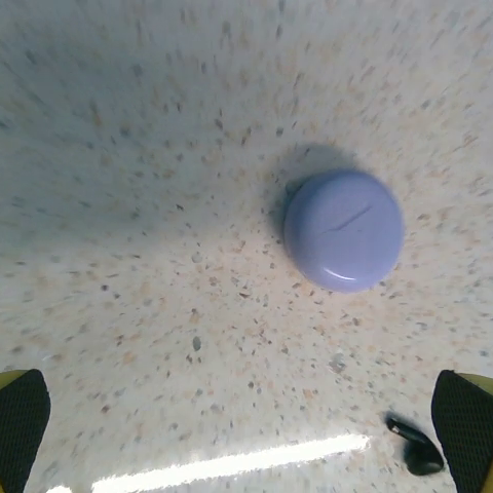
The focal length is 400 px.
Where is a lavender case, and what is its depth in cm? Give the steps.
Position in the image: (344, 230)
Edge pixels: (301, 186), (387, 273)
Span in pixels = √((387 − 301)² + (273 − 186)²) = 122 px
Actual span ≈ 4.9 cm
Distance = focal length × actual span / span in pixels = 400 × 4.9 / 122 = 16.1 cm
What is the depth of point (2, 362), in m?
0.139
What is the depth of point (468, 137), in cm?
19.0
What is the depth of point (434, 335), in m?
0.189
